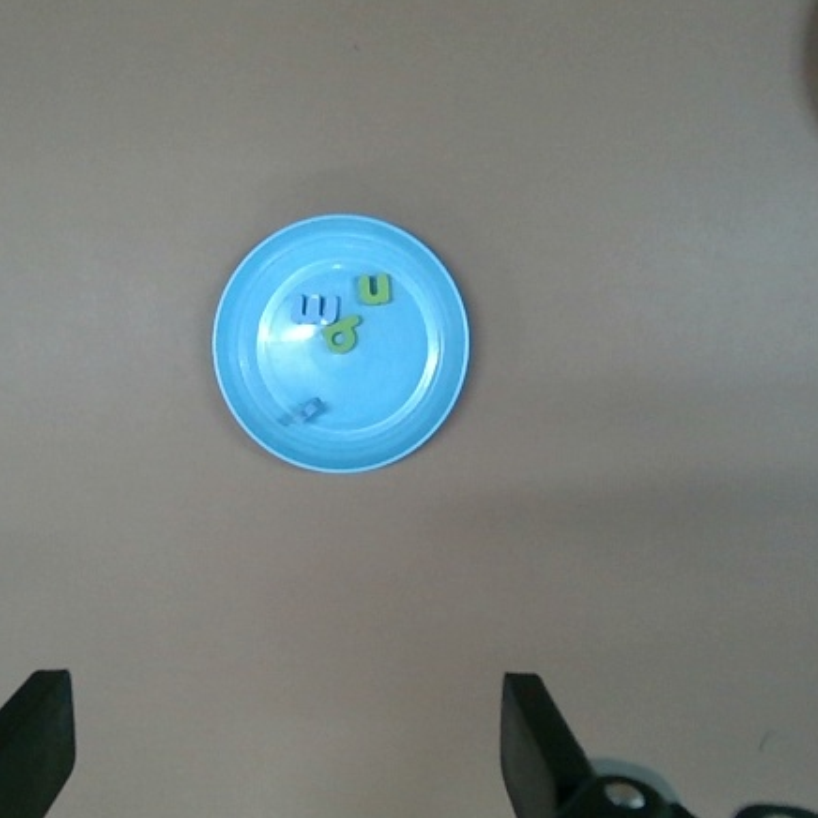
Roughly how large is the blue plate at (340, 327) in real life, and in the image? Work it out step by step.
Actual size: about 19.9 cm
Edge pixels: (212, 344), (468, 344)
Apparent size = 468 - 212 = 256 px
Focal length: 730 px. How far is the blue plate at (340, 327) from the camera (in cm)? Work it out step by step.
Distance from the camera = focal length * actual size / apparent size = 730 * 19.9 / 256 = 56.7 cm
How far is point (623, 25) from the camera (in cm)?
54.4
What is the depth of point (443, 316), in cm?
56.5
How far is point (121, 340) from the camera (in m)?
0.60
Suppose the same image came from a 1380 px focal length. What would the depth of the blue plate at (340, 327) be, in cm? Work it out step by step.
Distance from the camera = focal length * actual size / apparent size = 1380 * 19.9 / 256 = 107.3 cm
